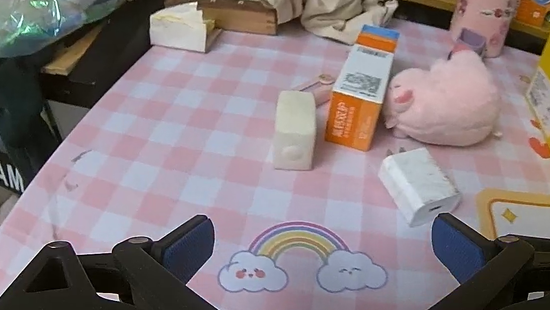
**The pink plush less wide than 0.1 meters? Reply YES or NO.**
YES

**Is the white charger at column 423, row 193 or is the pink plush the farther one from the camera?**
The pink plush

